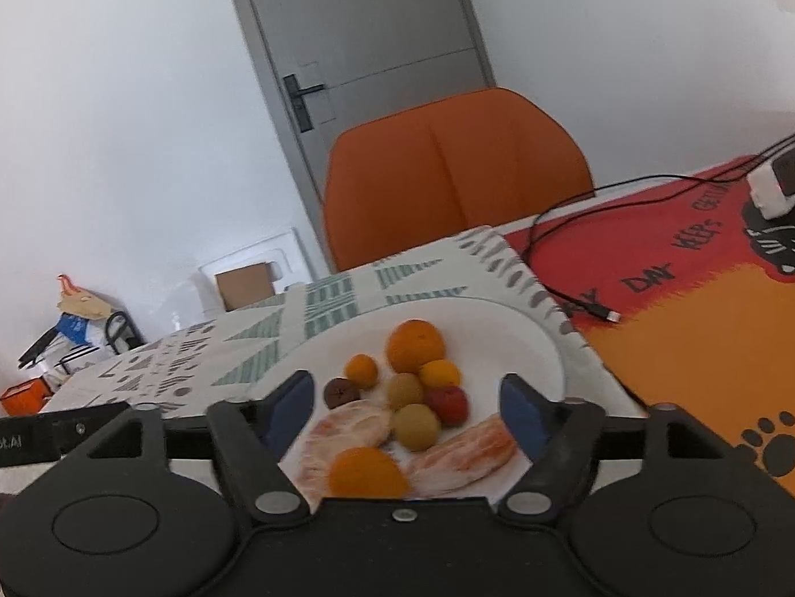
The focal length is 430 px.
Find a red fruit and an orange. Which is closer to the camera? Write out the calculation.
Red fruit: at (448, 401), depth ≈ 23.2 cm
Orange: at (416, 342), depth ≈ 27.2 cm
Depths: 23.2 < 27.2
Answer: red fruit
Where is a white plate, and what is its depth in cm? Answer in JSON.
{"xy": [492, 342], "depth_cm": 26.5}
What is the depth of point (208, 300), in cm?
159.2
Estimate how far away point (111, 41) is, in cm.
125.9
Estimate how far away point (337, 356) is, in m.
0.305
